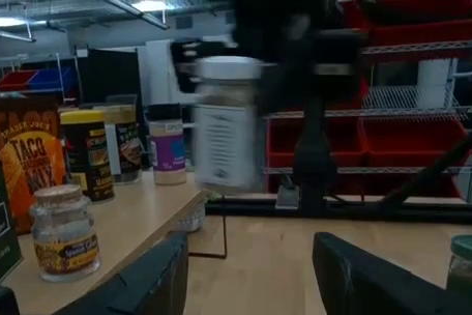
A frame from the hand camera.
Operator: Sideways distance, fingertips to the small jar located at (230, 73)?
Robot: left: 0.4 cm
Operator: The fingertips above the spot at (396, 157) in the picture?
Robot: no
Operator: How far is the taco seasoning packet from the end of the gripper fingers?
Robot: 25.3 cm
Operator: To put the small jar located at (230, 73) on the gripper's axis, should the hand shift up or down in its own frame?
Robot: up
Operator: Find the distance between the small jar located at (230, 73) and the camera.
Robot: 24.8 cm
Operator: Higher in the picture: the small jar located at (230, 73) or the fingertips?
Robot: the small jar located at (230, 73)
